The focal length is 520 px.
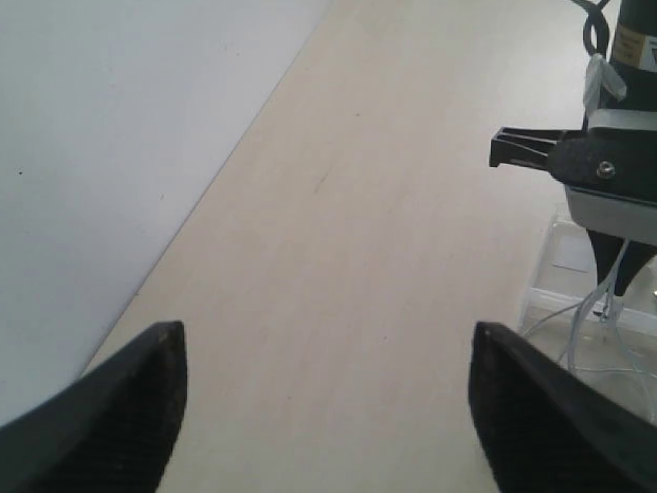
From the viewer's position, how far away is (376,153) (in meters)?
0.565

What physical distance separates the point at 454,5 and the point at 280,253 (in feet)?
1.552

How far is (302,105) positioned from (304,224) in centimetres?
21.7

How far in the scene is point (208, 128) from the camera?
597mm

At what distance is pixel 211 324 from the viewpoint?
0.475 metres

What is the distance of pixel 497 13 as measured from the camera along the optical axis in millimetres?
687

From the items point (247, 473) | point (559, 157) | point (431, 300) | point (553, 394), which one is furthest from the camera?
point (431, 300)

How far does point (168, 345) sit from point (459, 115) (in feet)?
1.707

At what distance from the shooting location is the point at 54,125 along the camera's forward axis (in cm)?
42.3

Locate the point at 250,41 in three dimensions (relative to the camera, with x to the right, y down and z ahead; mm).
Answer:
(-99, -260, 650)

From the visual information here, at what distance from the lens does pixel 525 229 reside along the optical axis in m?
0.446

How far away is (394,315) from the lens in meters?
0.426

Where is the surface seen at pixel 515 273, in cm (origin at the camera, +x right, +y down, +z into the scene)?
(15.0, 2.1, 42.0)

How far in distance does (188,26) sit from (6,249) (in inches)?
11.60

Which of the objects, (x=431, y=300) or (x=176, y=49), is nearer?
(x=431, y=300)

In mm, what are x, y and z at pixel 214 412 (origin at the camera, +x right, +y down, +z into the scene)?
(-89, 129, 416)

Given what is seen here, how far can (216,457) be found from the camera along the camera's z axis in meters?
0.392

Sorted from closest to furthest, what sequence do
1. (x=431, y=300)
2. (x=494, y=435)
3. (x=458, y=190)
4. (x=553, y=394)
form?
1. (x=553, y=394)
2. (x=494, y=435)
3. (x=431, y=300)
4. (x=458, y=190)

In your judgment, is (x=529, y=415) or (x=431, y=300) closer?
(x=529, y=415)

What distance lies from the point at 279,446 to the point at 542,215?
0.285 m

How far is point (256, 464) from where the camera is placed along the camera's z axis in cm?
38.0

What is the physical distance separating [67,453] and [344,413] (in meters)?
0.332

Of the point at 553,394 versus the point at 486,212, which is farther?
the point at 486,212
